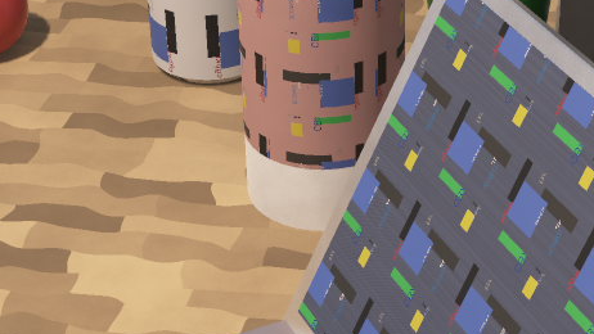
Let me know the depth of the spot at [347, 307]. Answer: 814 mm.
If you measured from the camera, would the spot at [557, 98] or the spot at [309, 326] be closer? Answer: The spot at [557, 98].
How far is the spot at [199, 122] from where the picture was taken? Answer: 1031 mm.
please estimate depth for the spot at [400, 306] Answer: 780 mm.
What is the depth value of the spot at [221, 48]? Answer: 1049 mm.
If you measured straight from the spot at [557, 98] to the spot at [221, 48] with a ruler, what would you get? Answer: 371 mm.
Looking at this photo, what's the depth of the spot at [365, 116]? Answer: 903 mm.
